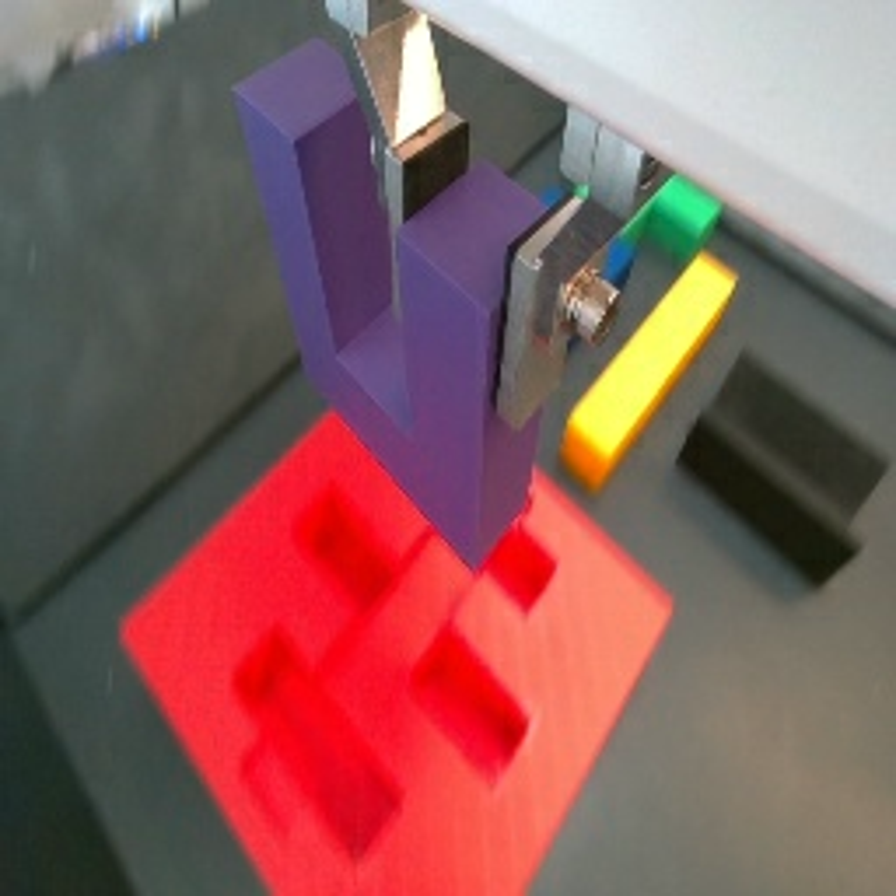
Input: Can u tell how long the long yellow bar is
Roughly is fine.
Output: approximately 8 inches
